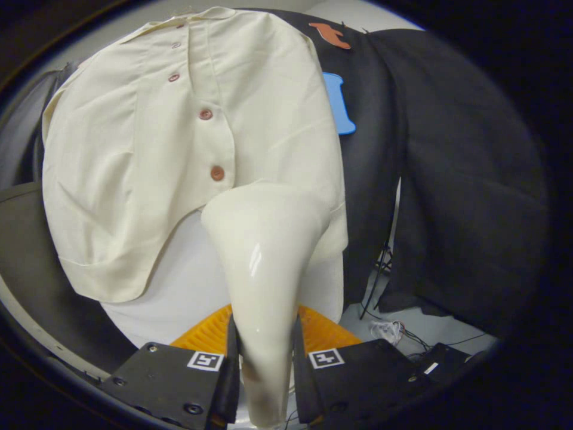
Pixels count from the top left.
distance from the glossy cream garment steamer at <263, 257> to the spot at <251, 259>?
7 mm
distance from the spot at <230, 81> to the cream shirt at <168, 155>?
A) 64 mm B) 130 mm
B
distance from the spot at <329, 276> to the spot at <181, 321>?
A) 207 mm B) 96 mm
A
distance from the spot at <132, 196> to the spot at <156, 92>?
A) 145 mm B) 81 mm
A
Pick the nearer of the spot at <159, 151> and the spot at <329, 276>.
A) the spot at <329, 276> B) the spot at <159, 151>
B
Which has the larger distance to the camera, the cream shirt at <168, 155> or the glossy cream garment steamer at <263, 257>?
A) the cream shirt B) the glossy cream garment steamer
A
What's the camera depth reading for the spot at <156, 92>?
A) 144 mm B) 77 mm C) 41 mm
A
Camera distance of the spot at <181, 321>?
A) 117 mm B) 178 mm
B
